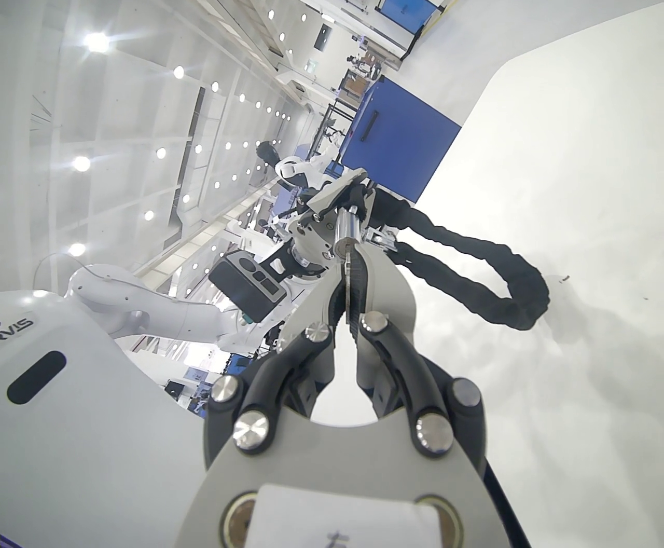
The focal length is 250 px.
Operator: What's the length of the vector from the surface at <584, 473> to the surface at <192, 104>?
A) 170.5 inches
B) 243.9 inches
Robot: B
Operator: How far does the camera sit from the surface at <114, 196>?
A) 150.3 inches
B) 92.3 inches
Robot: A
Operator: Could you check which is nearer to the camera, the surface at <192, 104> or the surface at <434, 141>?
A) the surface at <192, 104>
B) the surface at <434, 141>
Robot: B
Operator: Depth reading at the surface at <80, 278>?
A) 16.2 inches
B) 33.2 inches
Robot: A
